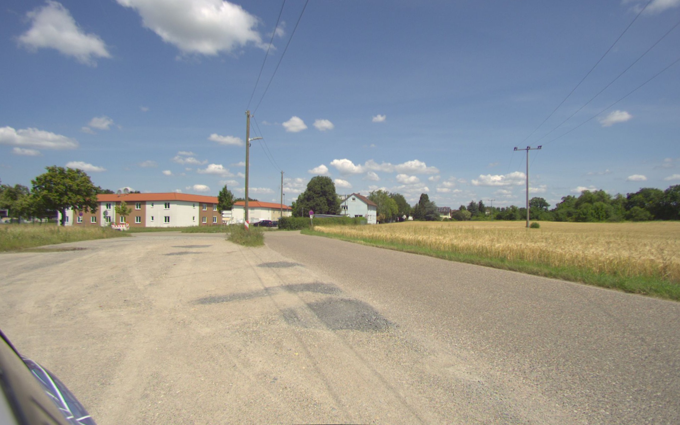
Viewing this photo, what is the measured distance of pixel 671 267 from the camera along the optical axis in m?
7.40

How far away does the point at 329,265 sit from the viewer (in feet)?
35.4

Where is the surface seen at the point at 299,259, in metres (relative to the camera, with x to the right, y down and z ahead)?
(-1.25, 1.66, 12.62)

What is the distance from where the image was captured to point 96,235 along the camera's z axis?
31.6m

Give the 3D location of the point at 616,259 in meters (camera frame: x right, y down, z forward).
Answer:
(6.79, 1.14, 8.53)

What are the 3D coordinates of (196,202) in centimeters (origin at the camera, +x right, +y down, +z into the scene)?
(-3058, -181, 7804)

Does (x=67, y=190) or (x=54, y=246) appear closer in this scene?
(x=54, y=246)

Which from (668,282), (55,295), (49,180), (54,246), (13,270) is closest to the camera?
(668,282)

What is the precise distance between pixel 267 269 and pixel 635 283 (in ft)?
27.4

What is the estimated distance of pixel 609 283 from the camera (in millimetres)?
6792

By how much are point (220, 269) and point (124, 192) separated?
80703 mm

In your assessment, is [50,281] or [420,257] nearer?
[50,281]

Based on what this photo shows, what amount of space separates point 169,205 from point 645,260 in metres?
76.1

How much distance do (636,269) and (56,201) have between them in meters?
63.5

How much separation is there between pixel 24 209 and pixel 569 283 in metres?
71.2

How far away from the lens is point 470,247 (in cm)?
1324

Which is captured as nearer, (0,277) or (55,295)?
(55,295)

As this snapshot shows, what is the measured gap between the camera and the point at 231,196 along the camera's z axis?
169 feet

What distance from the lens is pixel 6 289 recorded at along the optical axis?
311 inches

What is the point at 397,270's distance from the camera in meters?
9.34

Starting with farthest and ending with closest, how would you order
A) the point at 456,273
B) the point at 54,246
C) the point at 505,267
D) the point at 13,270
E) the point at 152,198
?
the point at 152,198 → the point at 54,246 → the point at 13,270 → the point at 505,267 → the point at 456,273

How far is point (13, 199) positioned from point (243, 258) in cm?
6617

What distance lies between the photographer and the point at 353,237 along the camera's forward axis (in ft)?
82.3
